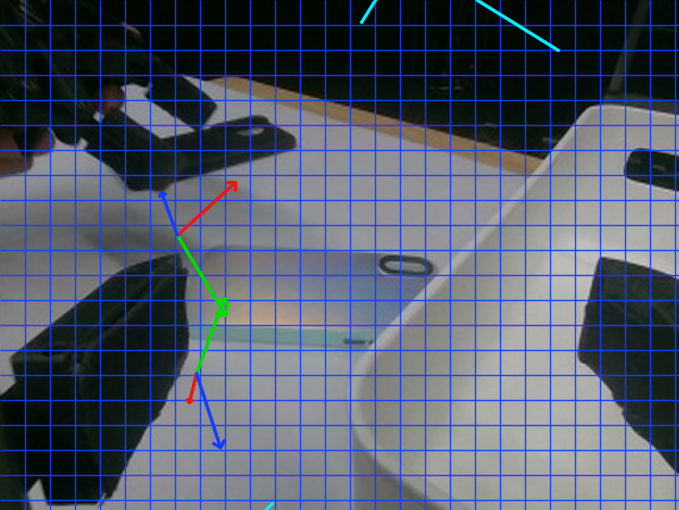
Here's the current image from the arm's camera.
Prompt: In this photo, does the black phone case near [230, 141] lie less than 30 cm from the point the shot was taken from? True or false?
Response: false

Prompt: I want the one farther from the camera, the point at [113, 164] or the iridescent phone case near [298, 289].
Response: the iridescent phone case near [298, 289]

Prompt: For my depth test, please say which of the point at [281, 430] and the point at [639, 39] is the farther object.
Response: the point at [639, 39]

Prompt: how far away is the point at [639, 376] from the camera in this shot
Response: 7.7 cm

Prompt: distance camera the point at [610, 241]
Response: 30.4 cm

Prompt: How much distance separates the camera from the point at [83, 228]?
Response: 32.7 cm

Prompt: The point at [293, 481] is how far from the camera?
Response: 18.1 cm

